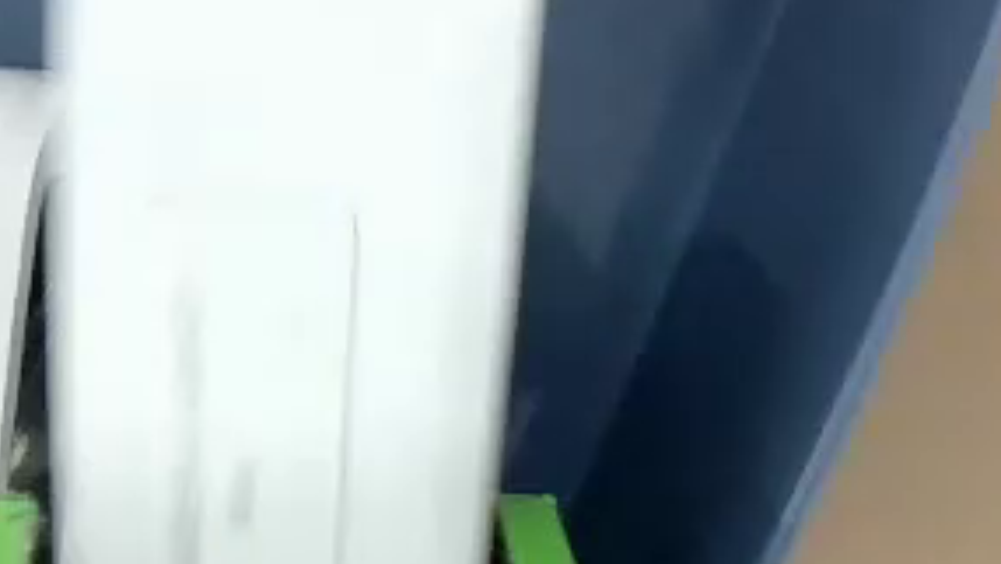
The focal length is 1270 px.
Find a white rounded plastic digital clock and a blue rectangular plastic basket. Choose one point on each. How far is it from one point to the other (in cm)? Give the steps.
White rounded plastic digital clock: pixel (288, 506), depth ≈ 15.6 cm
Blue rectangular plastic basket: pixel (936, 15), depth ≈ 15.5 cm
Offset across the image ≈ 10.6 cm
Depth offset = 15.6 − 15.5 = 0.1 cm
Total distance = √(offset across the image² + depth offset²) = √(10.6² + 0.1²) = 10.6 cm
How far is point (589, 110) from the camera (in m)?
0.230
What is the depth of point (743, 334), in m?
0.182
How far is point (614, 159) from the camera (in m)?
0.230
